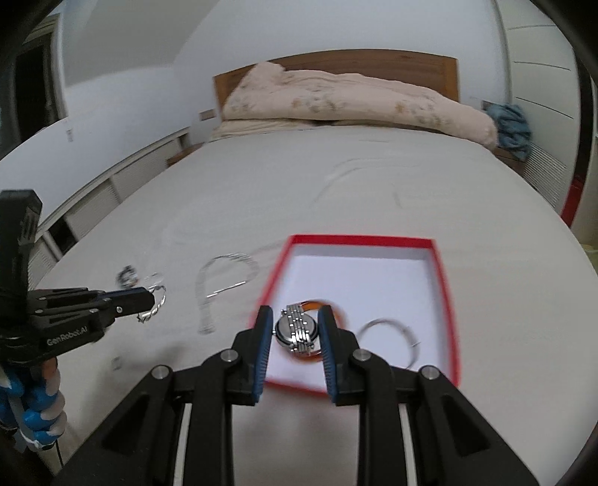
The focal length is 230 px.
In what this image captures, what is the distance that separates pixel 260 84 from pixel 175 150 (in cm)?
102.5

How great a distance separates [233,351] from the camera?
7.7 cm

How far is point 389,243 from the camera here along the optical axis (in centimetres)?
29.6

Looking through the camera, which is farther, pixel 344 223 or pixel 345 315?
pixel 344 223

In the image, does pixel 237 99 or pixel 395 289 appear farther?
pixel 237 99

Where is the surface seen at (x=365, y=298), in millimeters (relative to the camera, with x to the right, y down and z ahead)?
(84, 58, 266)

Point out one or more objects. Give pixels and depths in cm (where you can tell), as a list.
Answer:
- red box (447, 299): 20.5 cm
- thin silver hoop (389, 333)
- steel watch (297, 329)

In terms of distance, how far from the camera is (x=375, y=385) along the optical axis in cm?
6.1

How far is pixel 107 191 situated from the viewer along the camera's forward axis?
3.820 ft

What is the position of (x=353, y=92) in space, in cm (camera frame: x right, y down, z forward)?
(30.5, -84.9, 99.0)

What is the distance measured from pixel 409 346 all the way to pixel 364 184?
0.40 m

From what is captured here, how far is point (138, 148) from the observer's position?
4.362 ft

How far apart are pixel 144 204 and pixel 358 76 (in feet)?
4.56

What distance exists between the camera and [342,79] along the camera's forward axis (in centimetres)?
110.7

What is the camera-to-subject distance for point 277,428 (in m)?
0.17

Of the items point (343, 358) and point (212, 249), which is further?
point (212, 249)

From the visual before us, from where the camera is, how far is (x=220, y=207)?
1.731ft

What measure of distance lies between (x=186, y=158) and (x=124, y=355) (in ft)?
4.06
